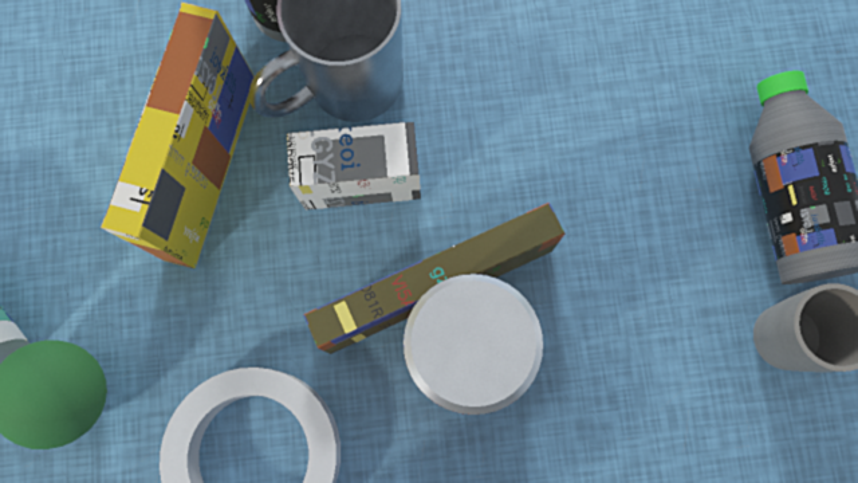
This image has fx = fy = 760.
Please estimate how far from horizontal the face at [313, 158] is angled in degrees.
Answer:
0
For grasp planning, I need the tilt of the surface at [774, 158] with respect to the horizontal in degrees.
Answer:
59
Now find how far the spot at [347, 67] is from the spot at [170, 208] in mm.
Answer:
135
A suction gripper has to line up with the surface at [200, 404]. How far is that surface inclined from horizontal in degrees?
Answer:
0
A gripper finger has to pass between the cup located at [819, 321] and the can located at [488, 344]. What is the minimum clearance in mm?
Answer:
152
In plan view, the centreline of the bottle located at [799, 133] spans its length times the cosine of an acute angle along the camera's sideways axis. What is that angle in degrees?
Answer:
82
